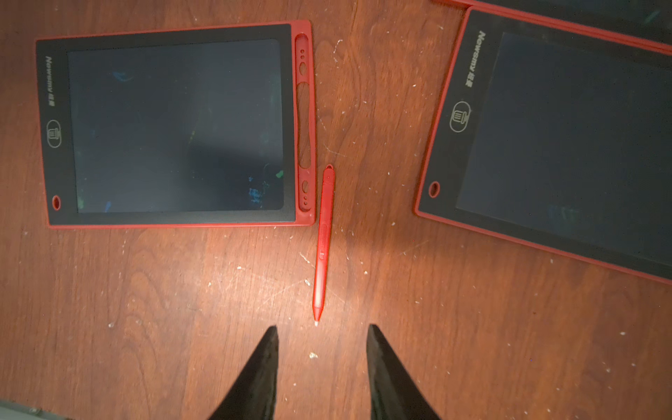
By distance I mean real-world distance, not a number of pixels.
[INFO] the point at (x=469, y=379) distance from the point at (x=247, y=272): 19 centimetres
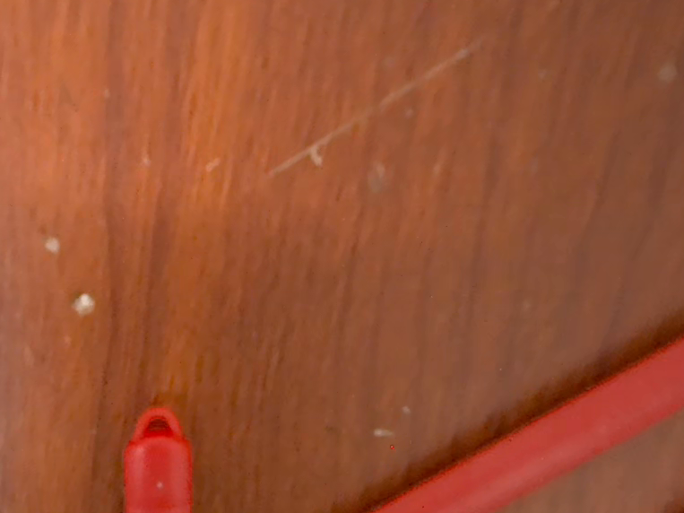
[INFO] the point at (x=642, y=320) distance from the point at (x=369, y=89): 5 centimetres
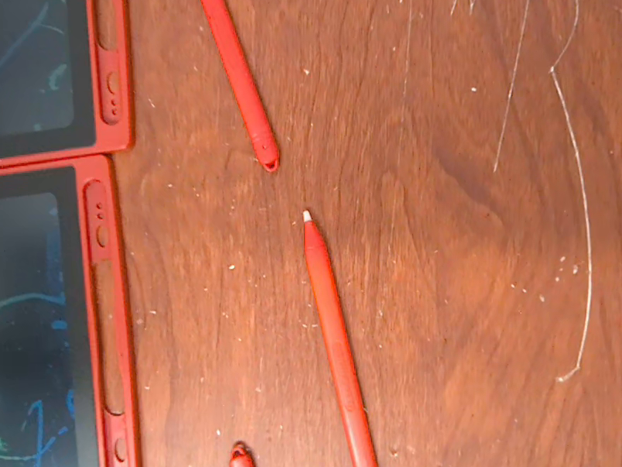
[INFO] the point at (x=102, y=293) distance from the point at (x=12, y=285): 4 centimetres
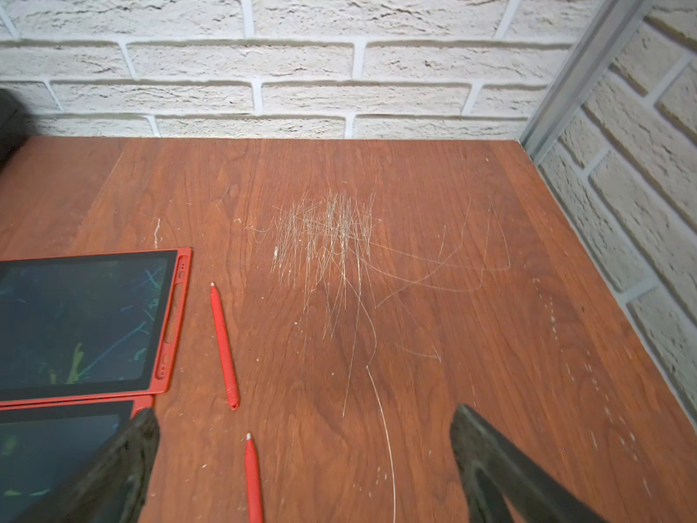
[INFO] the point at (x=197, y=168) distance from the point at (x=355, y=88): 24 centimetres
